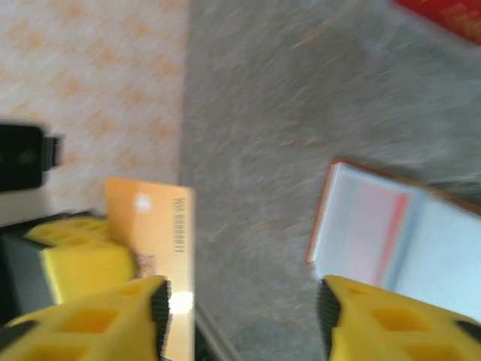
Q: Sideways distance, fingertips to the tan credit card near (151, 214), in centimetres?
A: Left: 4.3 cm
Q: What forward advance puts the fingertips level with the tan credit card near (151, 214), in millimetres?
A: 45 mm
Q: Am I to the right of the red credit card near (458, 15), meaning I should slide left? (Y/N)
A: N
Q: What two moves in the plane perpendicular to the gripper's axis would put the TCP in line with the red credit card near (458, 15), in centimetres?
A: Right: 9.8 cm, up: 8.1 cm
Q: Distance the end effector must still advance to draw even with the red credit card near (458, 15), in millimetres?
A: 84 mm
